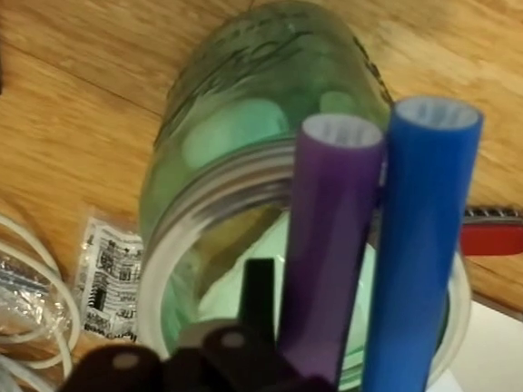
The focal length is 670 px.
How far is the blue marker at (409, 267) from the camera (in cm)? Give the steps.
Actual span ≈ 1.6 cm
Edge pixels: (377, 261), (451, 275)
Span in the image = √((451 − 377)² + (275 − 261)²) = 75 px
Depth = focal length × actual span / span in the image = 670 × 1.6 / 75 = 14.3 cm
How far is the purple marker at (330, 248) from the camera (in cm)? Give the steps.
Actual span ≈ 1.6 cm
Edge pixels: (287, 241), (364, 254)
Span in the image = √((364 − 287)² + (254 − 241)²) = 78 px
Depth = focal length × actual span / span in the image = 670 × 1.6 / 78 = 13.7 cm
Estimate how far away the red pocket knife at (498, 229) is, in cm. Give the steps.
Actual span ≈ 2.5 cm
Edge pixels: (498, 207), (498, 255)
Span in the image = 255 − 207 = 48 px
Depth = focal length × actual span / span in the image = 670 × 2.5 / 48 = 34.9 cm
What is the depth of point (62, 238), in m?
0.346
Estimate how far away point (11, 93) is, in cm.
30.8
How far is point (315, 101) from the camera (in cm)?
18.0
